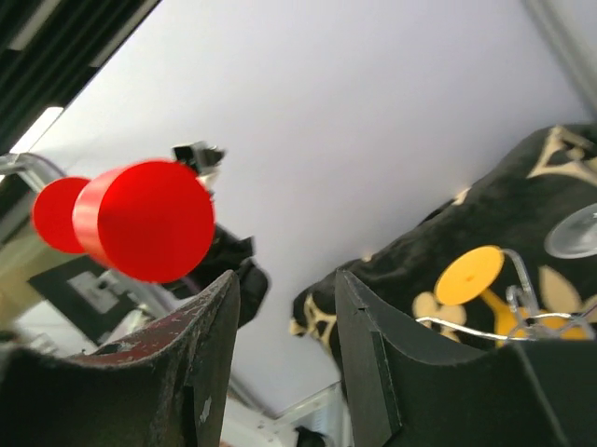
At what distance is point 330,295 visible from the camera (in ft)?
2.413

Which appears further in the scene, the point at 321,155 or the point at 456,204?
the point at 321,155

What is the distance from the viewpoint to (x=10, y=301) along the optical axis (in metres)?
3.886

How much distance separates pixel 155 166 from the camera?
0.231 meters

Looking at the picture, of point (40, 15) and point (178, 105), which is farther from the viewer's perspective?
point (40, 15)

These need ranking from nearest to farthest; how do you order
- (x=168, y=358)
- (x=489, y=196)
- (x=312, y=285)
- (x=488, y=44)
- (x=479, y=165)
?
(x=168, y=358)
(x=489, y=196)
(x=488, y=44)
(x=479, y=165)
(x=312, y=285)

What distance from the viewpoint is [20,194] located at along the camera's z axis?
3568mm

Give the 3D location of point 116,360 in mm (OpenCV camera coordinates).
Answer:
(-31, 23, 62)

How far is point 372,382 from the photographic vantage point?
0.082 metres

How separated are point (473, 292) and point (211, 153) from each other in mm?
334

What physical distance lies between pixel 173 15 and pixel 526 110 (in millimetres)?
707

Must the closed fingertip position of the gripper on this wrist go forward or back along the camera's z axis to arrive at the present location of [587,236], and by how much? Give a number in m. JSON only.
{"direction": "forward", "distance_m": 0.138}

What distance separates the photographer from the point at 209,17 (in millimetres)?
706

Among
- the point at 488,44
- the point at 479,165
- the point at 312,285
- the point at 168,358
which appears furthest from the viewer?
the point at 312,285

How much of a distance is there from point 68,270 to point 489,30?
1.038 metres

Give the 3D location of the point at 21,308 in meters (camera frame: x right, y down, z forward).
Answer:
(-2.983, 0.888, 3.896)

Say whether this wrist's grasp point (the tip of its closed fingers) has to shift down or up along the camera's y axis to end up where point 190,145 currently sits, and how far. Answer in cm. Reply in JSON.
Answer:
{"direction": "up", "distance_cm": 12.1}

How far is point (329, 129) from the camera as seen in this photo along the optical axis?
2.444 feet

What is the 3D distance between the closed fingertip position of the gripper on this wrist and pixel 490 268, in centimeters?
26.3

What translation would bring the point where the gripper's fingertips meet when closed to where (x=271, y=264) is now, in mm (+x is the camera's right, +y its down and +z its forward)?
(-59, 68, 713)

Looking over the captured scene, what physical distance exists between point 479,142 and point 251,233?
0.516 m

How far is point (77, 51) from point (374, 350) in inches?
124.12

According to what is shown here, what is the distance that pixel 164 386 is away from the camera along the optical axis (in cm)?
6.0

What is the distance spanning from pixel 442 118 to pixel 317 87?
0.252 metres

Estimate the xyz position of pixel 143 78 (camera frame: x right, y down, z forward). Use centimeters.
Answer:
(-32.7, -31.2, 76.4)

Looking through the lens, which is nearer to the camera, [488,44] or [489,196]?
[489,196]

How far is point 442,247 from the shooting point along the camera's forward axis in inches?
24.59
